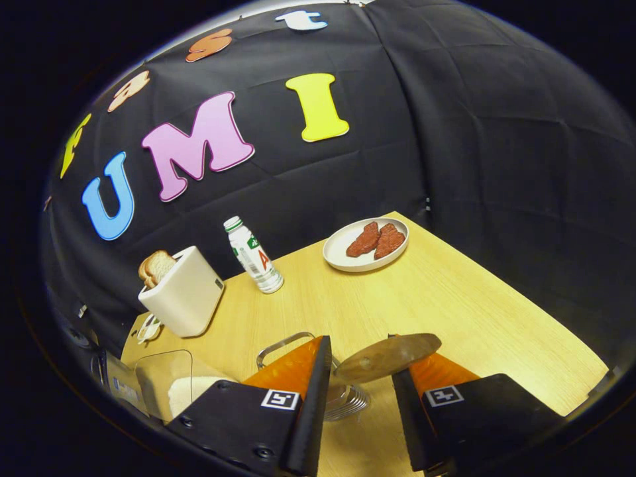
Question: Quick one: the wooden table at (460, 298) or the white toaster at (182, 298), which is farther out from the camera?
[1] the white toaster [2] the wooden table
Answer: [1] the white toaster

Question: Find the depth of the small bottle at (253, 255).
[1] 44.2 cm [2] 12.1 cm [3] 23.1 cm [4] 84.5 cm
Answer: [1] 44.2 cm

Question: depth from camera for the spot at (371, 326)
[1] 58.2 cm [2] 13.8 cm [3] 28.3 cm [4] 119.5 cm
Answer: [3] 28.3 cm

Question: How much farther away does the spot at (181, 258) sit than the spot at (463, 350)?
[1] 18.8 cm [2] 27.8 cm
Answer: [2] 27.8 cm

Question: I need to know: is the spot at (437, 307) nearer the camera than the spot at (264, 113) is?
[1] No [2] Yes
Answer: [2] Yes

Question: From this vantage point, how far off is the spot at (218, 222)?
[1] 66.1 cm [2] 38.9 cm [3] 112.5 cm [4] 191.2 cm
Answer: [1] 66.1 cm

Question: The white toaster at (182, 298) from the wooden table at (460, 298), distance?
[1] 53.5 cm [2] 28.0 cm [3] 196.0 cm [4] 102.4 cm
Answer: [1] 53.5 cm

